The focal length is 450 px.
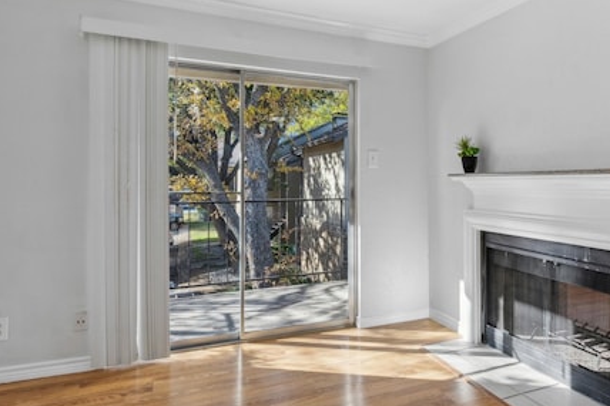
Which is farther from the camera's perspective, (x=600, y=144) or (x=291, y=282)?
(x=291, y=282)

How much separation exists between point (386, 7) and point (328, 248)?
1996mm

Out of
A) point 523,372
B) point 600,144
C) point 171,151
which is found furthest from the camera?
point 171,151

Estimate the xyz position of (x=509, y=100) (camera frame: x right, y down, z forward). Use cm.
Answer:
(140, -70, 290)

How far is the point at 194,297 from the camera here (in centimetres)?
361

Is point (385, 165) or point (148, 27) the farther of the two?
point (385, 165)

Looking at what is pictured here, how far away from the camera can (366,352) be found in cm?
321

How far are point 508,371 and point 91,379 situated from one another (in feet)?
8.37

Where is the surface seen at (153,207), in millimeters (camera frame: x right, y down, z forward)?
(-985, 21, 3074)

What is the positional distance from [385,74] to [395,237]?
137cm

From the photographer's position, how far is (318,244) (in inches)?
152

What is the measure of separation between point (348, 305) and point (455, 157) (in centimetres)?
152

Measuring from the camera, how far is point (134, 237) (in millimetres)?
3036

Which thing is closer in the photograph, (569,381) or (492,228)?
(569,381)

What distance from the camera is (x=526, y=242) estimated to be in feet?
8.93

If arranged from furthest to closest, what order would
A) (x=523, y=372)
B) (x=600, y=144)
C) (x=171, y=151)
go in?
(x=171, y=151) → (x=523, y=372) → (x=600, y=144)

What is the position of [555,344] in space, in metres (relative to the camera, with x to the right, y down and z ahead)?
(1.50, 0.84, 2.60)

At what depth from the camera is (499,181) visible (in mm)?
2816

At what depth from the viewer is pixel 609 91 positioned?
2181 millimetres

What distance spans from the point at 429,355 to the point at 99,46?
2.96m

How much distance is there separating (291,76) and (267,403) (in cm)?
229

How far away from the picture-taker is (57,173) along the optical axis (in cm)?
291

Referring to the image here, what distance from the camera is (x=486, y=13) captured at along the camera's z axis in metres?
3.03
